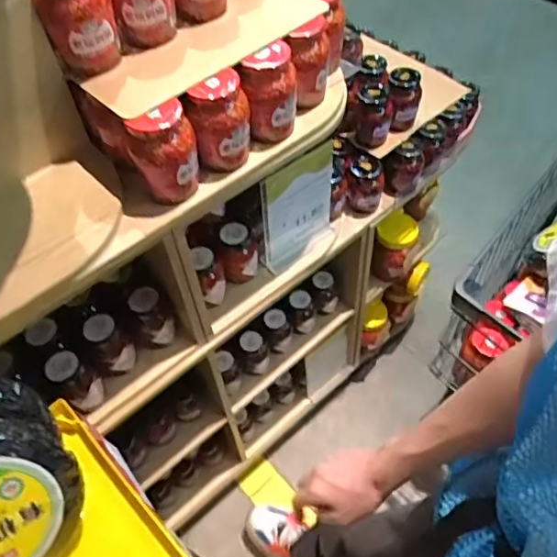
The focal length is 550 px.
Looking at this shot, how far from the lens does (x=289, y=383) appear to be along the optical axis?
57.48 inches

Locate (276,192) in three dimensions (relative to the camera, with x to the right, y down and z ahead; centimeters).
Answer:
(-0.3, -14.0, 88.2)

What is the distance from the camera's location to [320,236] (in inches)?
40.98

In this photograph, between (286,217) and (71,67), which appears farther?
(286,217)

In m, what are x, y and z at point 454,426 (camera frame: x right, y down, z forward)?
(0.172, 0.144, 0.541)

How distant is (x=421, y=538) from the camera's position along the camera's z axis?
83.1cm

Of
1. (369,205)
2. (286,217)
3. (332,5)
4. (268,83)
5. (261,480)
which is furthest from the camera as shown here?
(261,480)

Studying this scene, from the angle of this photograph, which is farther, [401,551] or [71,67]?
[401,551]

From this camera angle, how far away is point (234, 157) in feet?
2.35

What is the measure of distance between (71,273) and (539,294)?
896 millimetres

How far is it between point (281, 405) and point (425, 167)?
73.7 centimetres

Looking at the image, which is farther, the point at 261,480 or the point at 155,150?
the point at 261,480

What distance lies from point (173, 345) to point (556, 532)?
0.68 m

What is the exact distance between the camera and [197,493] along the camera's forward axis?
1336mm

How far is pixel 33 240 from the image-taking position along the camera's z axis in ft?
2.19

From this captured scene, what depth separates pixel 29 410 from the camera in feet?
2.04

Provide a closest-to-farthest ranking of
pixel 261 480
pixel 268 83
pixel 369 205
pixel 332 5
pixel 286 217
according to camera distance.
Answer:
1. pixel 268 83
2. pixel 332 5
3. pixel 286 217
4. pixel 369 205
5. pixel 261 480

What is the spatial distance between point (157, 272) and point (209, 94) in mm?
330

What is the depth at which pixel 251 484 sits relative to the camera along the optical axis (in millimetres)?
1545

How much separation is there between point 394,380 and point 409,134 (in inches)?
33.51

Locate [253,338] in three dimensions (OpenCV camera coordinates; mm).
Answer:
(-53, 128, 1185)

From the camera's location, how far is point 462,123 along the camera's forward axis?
1.11 m

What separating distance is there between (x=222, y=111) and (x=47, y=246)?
0.27 meters
